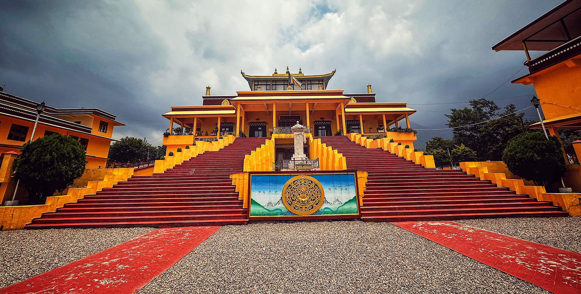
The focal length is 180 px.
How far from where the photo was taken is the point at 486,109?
33031mm

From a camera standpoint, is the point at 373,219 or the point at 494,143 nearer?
the point at 373,219

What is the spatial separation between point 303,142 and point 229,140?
7055 mm

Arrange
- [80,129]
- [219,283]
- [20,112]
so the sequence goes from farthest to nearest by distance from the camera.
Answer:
[80,129]
[20,112]
[219,283]

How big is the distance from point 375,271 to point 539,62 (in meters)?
16.1

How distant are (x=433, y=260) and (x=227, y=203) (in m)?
6.49

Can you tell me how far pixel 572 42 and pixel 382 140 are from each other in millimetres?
9668

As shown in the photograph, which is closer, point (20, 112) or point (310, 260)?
point (310, 260)

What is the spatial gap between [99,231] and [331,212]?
297 inches

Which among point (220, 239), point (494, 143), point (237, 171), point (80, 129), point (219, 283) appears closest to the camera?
point (219, 283)

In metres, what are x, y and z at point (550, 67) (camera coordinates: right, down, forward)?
(13.99, -4.28, 9.92)

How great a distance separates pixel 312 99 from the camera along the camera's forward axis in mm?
19641

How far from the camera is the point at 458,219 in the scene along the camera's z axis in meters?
6.46

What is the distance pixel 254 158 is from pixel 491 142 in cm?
3398

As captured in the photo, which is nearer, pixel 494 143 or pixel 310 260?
pixel 310 260

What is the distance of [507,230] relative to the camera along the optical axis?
5098 millimetres

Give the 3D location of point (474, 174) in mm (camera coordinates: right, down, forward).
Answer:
(9154, 1348, 9164)

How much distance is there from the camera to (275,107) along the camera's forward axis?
19688 mm

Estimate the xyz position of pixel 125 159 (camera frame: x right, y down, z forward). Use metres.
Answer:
(-26.66, 1.98, 29.78)

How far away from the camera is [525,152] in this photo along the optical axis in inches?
320

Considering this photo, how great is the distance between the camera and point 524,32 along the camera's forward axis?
1082 cm

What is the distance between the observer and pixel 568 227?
526 centimetres

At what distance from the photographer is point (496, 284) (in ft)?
8.80
